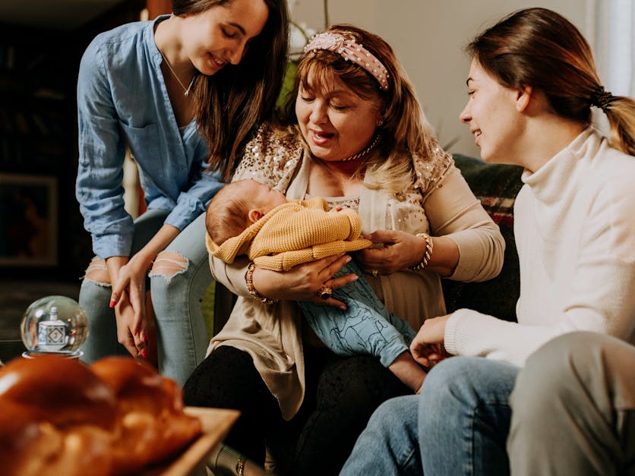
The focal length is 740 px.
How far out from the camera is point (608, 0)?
2.71 m

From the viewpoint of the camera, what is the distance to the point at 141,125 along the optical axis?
80.1 inches

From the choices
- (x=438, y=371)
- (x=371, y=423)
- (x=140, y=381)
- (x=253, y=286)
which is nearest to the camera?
(x=140, y=381)

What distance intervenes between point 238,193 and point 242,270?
17 centimetres

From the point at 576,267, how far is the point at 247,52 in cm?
122

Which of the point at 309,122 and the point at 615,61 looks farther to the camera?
the point at 615,61

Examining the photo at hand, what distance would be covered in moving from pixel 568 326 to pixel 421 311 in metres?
0.63

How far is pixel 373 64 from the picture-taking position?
1.69 metres

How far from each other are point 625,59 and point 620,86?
0.10 metres

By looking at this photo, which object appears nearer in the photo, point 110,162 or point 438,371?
point 438,371

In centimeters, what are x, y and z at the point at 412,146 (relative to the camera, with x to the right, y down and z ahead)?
(23, -22, 175)

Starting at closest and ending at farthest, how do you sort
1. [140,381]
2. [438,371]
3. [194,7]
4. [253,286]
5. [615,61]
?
[140,381], [438,371], [253,286], [194,7], [615,61]

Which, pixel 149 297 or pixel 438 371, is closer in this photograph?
pixel 438 371

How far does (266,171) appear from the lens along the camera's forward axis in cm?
175

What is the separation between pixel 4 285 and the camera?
4.89 m

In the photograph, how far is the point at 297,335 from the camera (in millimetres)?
1603

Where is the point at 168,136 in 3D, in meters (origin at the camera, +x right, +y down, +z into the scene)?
(-0.41, -0.28, 2.08)

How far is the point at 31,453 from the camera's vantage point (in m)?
0.55

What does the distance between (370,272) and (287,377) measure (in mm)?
285

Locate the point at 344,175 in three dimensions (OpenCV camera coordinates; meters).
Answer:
(0.06, -0.15, 1.77)

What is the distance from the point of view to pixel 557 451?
813 mm

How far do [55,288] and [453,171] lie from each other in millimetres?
3932

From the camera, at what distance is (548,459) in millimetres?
814
